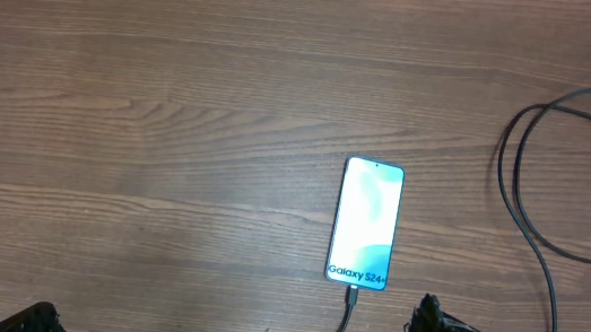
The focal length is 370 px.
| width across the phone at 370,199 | 2.9 inches |
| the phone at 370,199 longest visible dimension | 6.1 inches |
